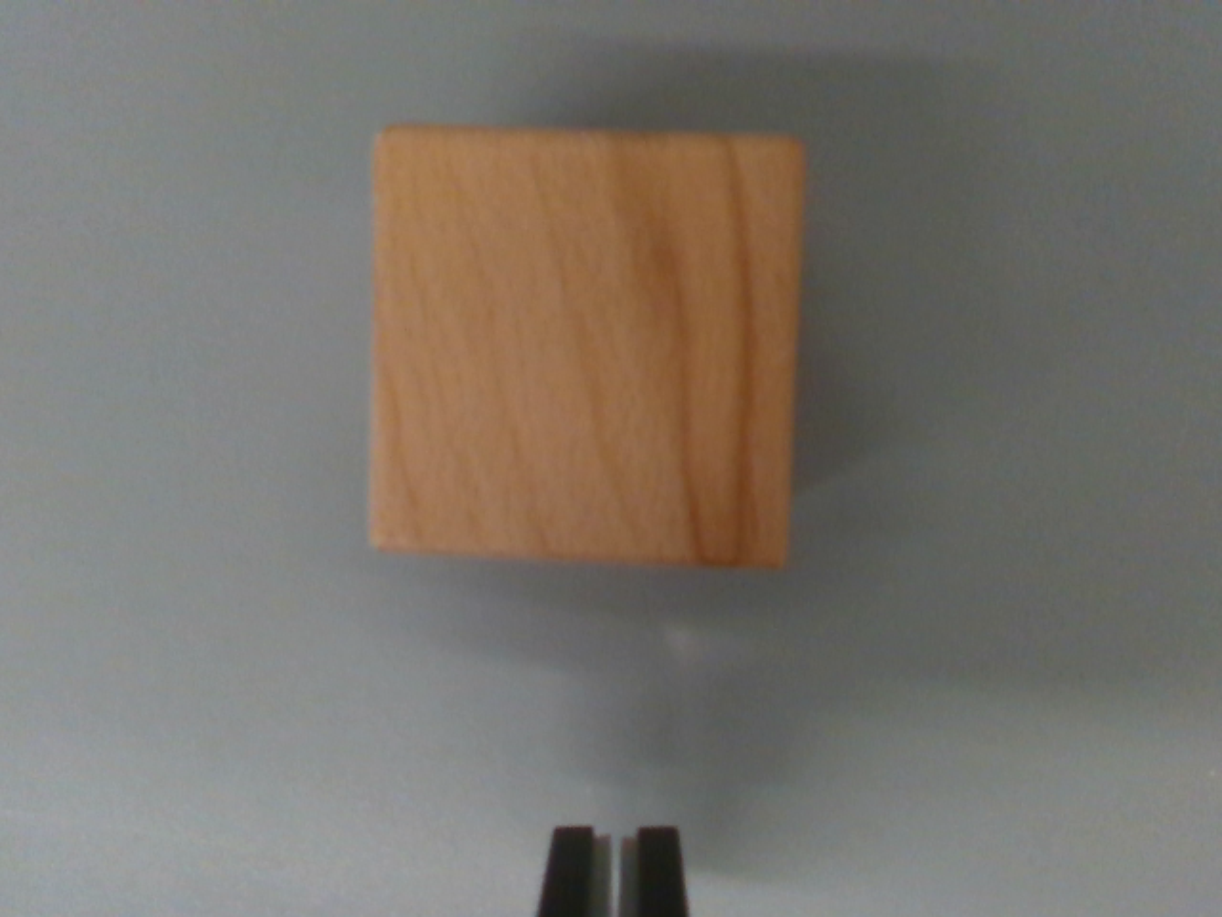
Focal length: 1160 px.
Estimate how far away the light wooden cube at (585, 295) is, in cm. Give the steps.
Physical span: about 4.3 cm
Edges: (579, 559), (589, 133)
Apparent span = sqrt((589 - 579)^2 + (559 - 133)^2) = 426 px
Depth = focal length * physical span / apparent span = 1160 * 4.3 / 426 = 11.7 cm
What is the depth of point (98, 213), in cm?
16.0
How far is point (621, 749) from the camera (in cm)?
16.5
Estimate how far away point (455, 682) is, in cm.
16.5
